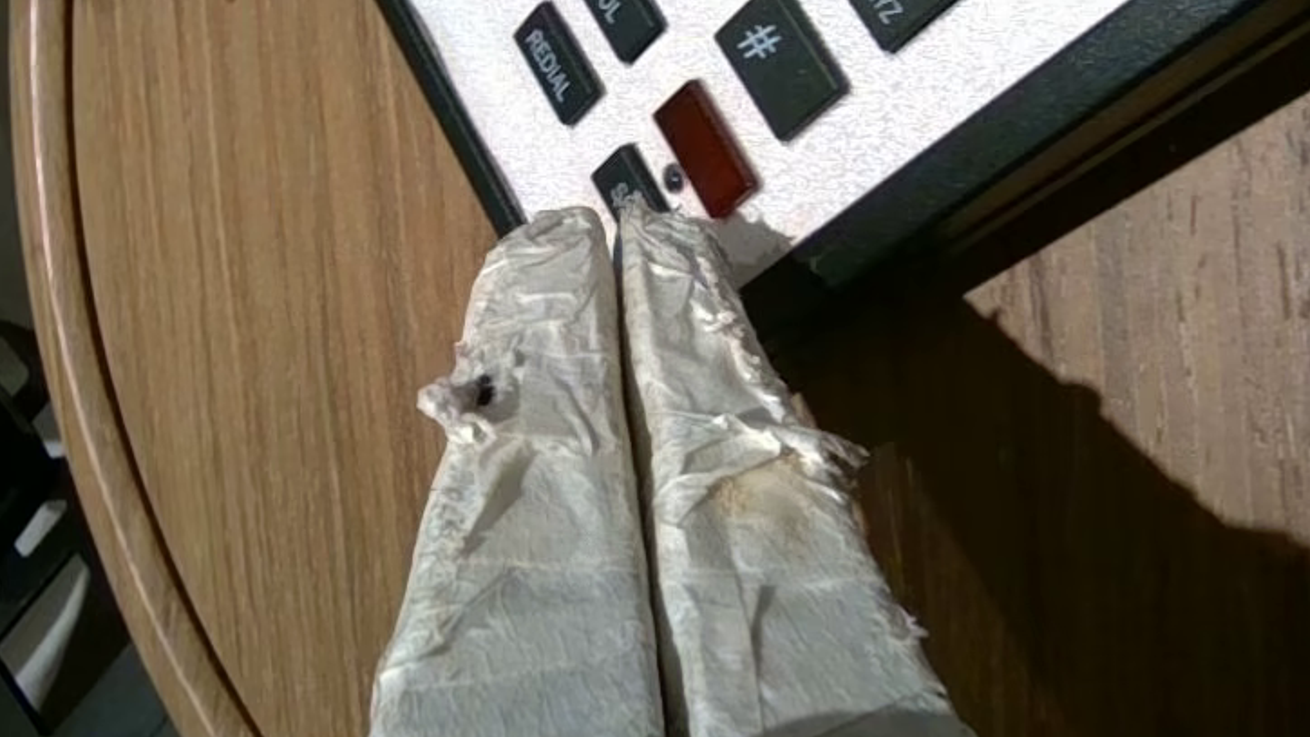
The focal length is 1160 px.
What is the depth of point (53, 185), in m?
0.296
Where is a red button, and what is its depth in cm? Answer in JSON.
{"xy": [692, 127], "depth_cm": 13.6}
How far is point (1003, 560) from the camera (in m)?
0.155
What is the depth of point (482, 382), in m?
0.095
